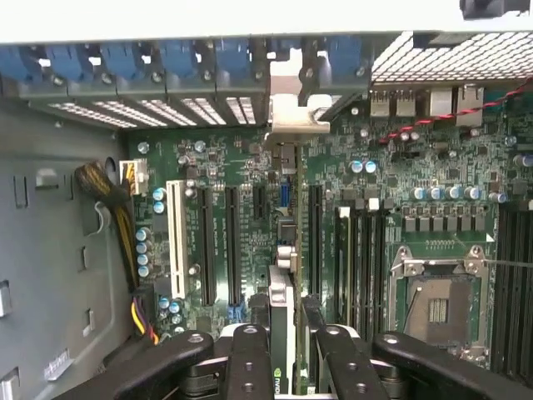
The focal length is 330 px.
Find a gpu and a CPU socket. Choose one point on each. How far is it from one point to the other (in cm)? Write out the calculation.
Gpu: at (283, 334), depth ≈ 13.3 cm
CPU socket: at (441, 304), depth ≈ 25.0 cm
Difference in the image plane ≈ 13.0 cm
Depth difference = 25.0 − 13.3 = 11.7 cm
Straight-line distance = √(difference in the image plane² + depth difference²) = √(13.0² + 11.7²) = 17.5 cm
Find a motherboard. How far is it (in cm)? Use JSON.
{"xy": [391, 167], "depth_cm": 24.1}
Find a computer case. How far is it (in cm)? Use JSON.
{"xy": [67, 251], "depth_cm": 17.6}
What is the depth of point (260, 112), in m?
0.183
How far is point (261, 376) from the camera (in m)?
0.079
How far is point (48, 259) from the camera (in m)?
0.160
